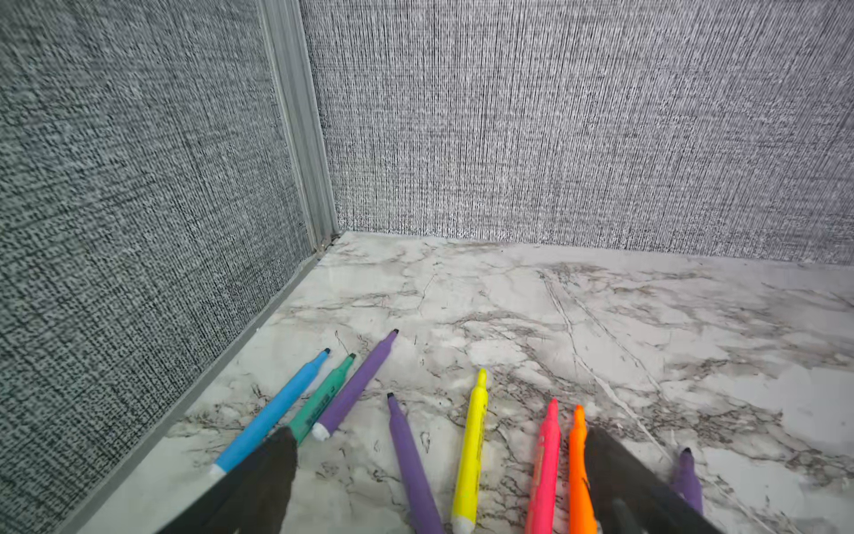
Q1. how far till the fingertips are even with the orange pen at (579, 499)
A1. 4.9 centimeters

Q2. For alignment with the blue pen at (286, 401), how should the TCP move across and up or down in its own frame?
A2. Left 12.5 centimeters, then down 11.4 centimeters

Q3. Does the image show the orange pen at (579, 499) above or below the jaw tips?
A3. Below

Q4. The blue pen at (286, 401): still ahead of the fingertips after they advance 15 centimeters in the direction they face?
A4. No

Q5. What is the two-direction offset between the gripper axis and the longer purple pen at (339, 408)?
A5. Left 7.9 centimeters, then down 11.4 centimeters

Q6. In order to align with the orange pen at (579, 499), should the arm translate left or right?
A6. Right

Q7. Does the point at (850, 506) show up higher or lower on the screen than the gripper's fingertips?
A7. Lower

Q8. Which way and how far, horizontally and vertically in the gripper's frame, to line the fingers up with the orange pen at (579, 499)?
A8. Right 9.3 centimeters, then down 12.3 centimeters

